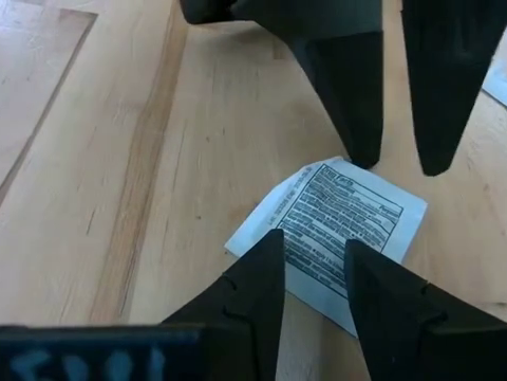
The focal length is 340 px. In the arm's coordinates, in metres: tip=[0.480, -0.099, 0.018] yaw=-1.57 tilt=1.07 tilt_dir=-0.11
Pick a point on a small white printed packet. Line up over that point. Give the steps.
Small white printed packet: pixel (335, 221)
Where the gripper would land: (313, 254)
Offset right in the picture ≈ 0.008 m
Offset up in the picture ≈ 0.012 m
Picture right, in the arm's axes = (cos(yaw), sin(yaw)) = (cos(-1.57), sin(-1.57)) = (0.001, -1.000)
Picture up, in the arm's axes = (-sin(yaw), cos(yaw)) = (1.000, 0.001)
Move = offset right × picture right + offset up × picture up = 0.008 × (0.001, -1.000) + 0.012 × (1.000, 0.001) = (0.012, -0.008) m
Target = tip + move = (0.480, -0.099) + (0.012, -0.008) = (0.492, -0.107) m
Distance to move = √(0.012² + (-0.008)²) = 0.014 m
Lined up already (within 0.02 m)? 0.014 < 0.02, so yes
